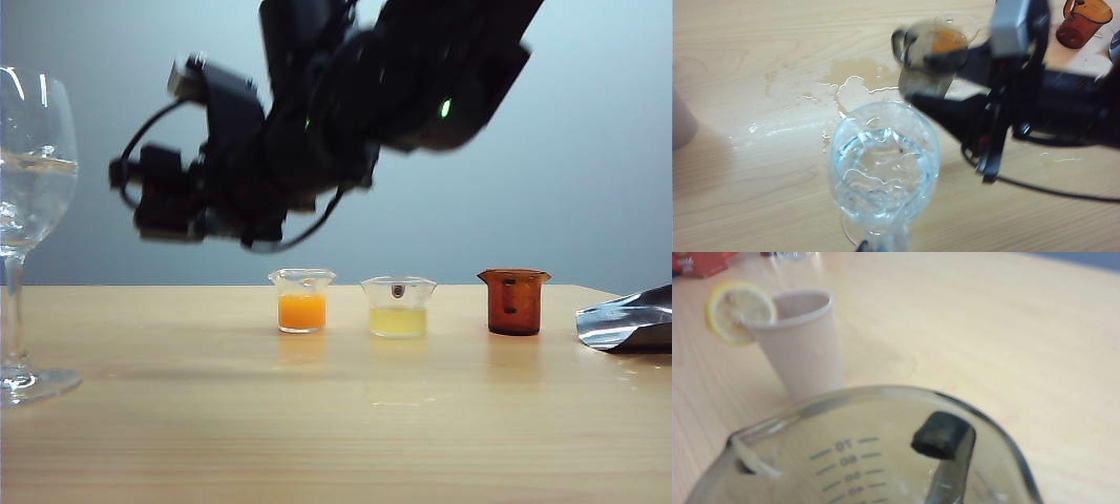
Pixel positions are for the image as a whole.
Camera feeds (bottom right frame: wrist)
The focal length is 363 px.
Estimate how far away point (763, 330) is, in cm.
28.4
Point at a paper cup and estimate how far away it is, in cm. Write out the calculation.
Position in the image: (799, 342)
Opposite edges: (779, 294), (807, 396)
Apparent size = sqrt((807 - 779)^2 + (396 - 294)^2) = 106 px
Real size: about 9.7 cm
Depth = focal length * real size / apparent size = 363 * 9.7 / 106 = 33.2 cm
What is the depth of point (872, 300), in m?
0.573
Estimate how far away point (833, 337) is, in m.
0.341
